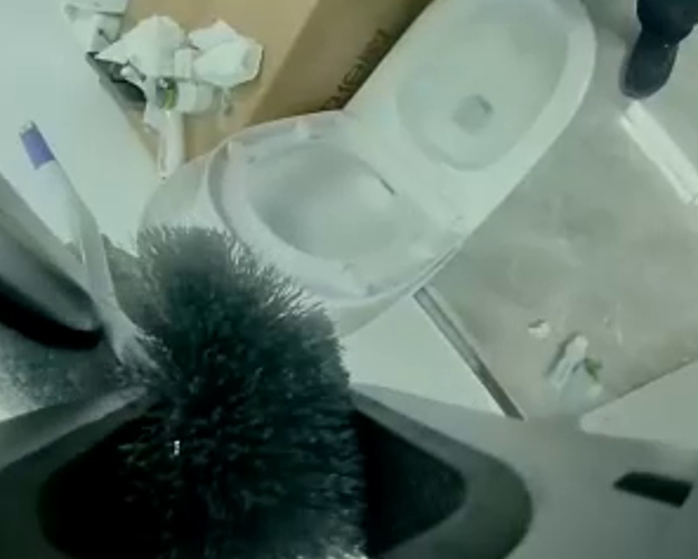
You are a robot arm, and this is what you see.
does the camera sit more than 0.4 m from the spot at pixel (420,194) yes
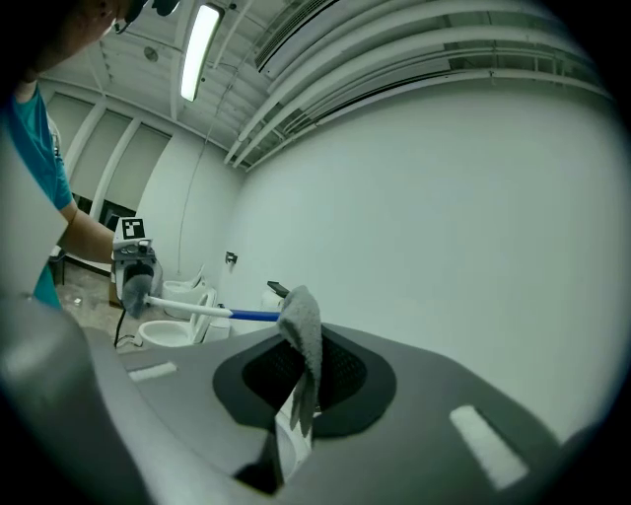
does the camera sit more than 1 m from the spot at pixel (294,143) yes
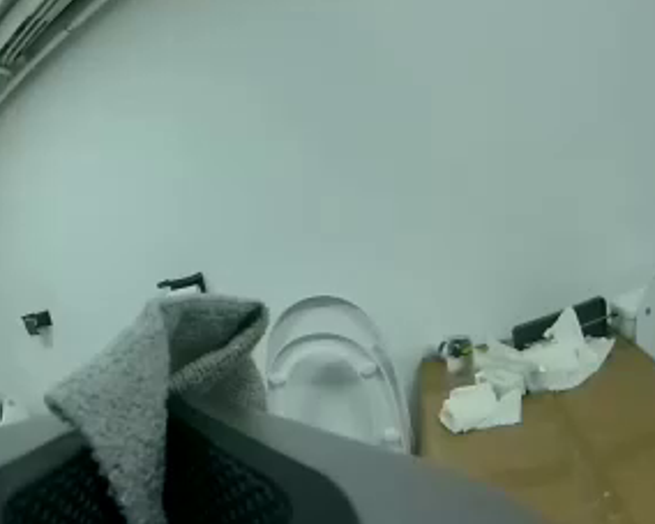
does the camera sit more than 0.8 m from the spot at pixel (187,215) yes
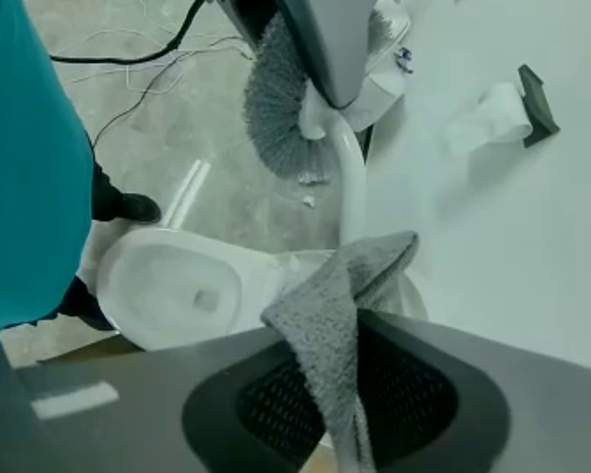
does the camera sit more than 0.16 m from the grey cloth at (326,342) no
